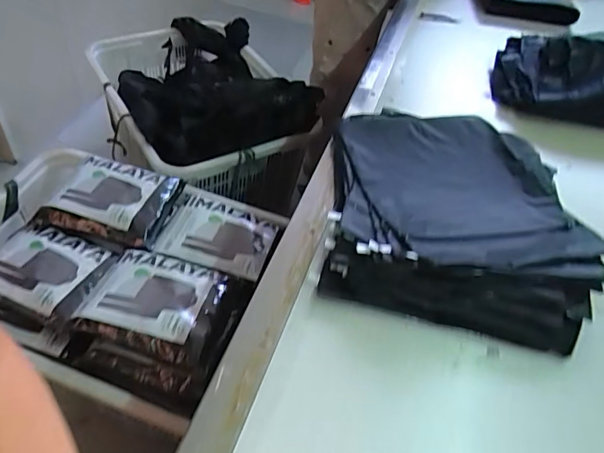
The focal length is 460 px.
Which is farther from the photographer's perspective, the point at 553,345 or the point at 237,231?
the point at 237,231

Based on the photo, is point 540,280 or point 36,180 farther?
point 36,180

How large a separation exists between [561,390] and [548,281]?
123 millimetres

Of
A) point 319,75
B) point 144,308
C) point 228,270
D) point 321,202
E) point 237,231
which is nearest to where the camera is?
point 321,202

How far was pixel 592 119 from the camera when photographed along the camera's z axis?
2.952 ft

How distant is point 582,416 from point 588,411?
1.0cm

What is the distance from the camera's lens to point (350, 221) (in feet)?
2.001

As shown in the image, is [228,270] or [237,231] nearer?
[228,270]

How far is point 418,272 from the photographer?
55.2 centimetres

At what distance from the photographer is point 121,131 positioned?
157.2 cm

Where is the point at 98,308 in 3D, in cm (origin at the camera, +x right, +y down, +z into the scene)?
(-39.7, 15.9, 86.4)

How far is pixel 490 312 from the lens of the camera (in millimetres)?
562

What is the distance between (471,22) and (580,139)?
1.471 ft

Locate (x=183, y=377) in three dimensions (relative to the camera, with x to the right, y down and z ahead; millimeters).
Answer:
(-230, 293, 872)

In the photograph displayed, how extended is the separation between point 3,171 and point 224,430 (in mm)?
1651

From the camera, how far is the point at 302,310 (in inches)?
21.71

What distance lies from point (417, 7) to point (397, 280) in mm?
888

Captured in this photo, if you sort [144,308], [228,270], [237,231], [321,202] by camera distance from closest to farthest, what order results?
[321,202]
[144,308]
[228,270]
[237,231]

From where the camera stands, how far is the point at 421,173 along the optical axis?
0.732m

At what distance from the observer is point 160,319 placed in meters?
0.858

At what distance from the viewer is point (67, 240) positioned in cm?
103.8

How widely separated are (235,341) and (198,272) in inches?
18.90

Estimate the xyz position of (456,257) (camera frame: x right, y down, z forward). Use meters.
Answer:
(0.186, 0.038, 0.569)
